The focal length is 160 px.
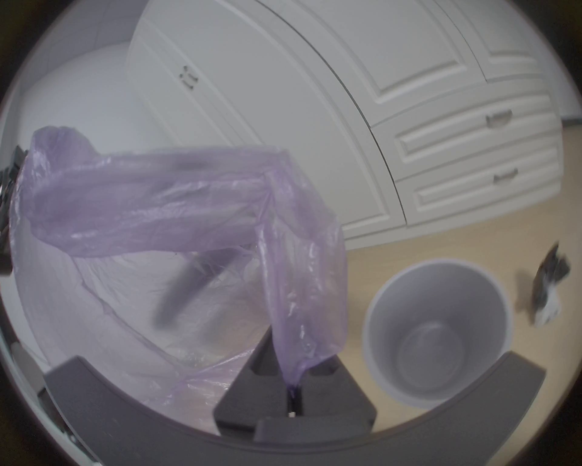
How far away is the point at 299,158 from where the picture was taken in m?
0.518

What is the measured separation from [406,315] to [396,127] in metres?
0.476

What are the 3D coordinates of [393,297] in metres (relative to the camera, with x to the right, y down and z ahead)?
(0.193, 0.120, 0.250)

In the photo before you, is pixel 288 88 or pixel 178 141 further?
pixel 178 141

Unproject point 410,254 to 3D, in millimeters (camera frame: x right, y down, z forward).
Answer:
(452, 77, 496)

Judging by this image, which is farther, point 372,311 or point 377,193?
point 377,193

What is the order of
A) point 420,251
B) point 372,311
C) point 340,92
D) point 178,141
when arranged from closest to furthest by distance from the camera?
point 372,311, point 340,92, point 420,251, point 178,141

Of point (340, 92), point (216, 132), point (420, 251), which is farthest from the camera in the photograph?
point (216, 132)

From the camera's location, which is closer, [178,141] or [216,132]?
[216,132]

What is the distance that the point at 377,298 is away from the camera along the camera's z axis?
9.32 inches

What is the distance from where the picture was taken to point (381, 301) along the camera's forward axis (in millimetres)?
241

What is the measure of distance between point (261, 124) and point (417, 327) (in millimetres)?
773

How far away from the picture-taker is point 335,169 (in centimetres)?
49.4

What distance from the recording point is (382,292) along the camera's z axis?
0.790 feet

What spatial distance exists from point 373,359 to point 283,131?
615 millimetres

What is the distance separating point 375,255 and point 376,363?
50.9 cm

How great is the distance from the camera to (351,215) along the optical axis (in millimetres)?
590

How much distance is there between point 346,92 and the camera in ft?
1.055

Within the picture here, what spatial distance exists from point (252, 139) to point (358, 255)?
65.8 centimetres

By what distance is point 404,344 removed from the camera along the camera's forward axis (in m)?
0.294

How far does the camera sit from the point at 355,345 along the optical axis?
386 millimetres

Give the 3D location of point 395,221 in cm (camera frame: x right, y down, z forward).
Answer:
(39.5, -4.3, 52.2)

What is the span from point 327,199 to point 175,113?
0.848 meters
